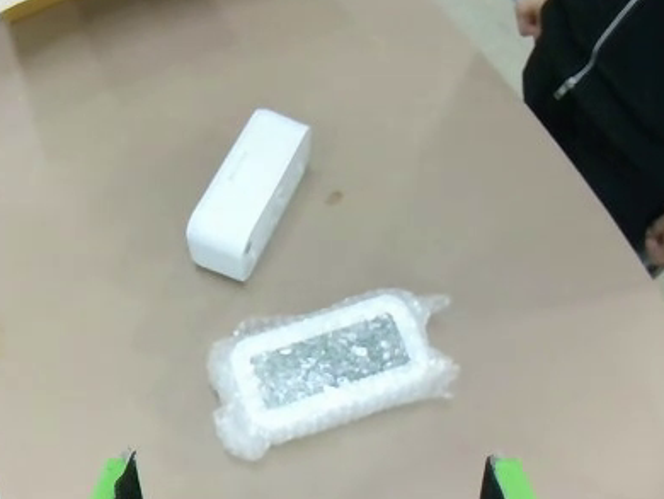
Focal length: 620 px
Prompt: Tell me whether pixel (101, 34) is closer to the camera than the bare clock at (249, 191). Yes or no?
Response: no

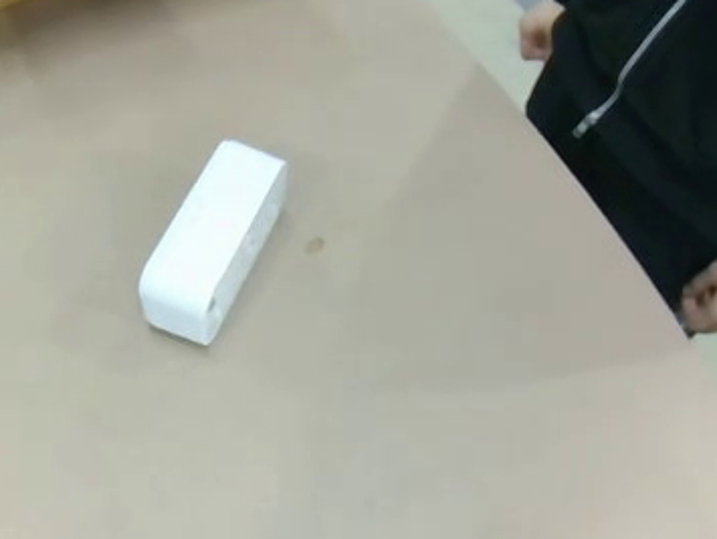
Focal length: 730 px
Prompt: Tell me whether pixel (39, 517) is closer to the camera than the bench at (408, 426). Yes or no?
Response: yes

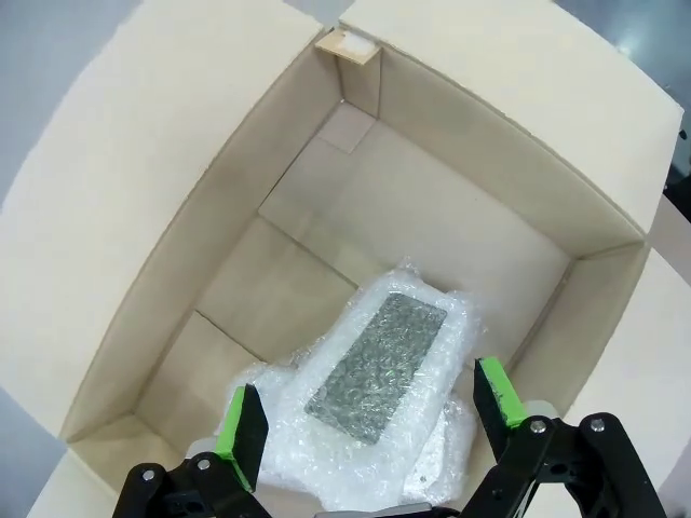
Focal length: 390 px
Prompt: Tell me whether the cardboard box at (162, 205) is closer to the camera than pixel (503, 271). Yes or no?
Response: yes

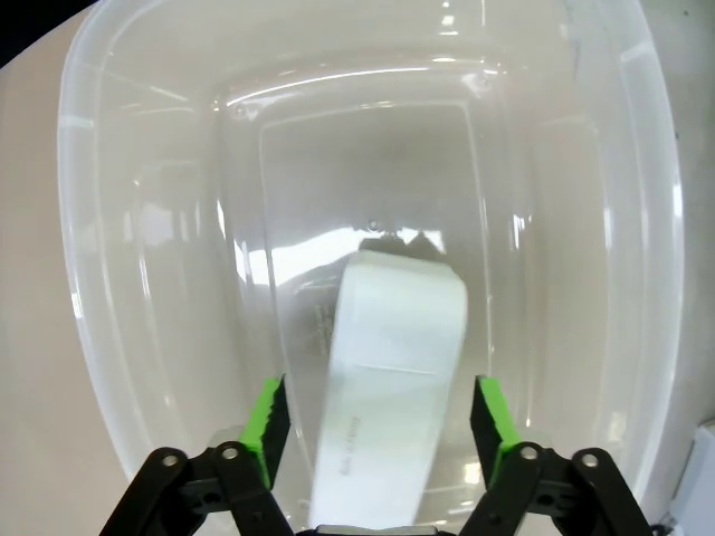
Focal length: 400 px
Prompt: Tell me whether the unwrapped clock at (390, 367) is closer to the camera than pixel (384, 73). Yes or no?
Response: yes

